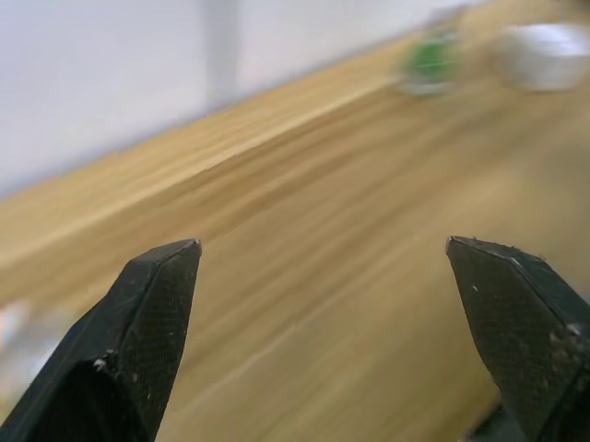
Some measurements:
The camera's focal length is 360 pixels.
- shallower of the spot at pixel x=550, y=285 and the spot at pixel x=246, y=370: spot at pixel x=550, y=285
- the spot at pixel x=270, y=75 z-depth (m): 0.35
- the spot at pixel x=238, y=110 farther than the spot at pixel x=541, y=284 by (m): 0.28
